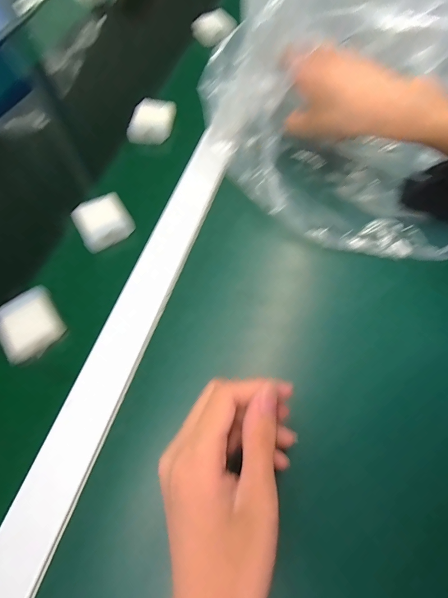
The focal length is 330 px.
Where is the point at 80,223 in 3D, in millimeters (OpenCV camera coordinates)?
(-142, -75, 325)

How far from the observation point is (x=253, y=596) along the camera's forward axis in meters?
0.158

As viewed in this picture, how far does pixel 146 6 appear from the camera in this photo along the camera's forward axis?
1161 mm

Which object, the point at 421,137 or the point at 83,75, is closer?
the point at 421,137

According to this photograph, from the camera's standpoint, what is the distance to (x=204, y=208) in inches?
13.38

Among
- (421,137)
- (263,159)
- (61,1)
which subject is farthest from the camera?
(61,1)

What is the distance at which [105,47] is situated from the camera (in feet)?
3.941

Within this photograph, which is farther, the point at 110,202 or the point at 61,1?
the point at 61,1

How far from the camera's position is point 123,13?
3.805 ft

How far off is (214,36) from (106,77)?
0.978 m

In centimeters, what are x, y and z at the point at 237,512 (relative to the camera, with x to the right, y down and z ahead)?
(0.7, 10.7, 16.6)

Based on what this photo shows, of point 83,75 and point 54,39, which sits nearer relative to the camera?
point 54,39

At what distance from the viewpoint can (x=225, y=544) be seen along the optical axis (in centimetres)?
16.0

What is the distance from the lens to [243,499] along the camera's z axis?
0.170m

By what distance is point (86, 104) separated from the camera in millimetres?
1262

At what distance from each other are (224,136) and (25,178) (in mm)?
617

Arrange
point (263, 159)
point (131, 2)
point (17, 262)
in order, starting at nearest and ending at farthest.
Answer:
point (263, 159) < point (17, 262) < point (131, 2)

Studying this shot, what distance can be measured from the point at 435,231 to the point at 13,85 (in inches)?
26.71

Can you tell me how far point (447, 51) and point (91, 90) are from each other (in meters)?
1.296

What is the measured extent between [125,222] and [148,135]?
5.12 inches

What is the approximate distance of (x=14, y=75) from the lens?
1.816 ft

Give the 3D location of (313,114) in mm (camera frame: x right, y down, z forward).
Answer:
(85, -175, 313)

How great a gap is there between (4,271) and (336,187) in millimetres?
506
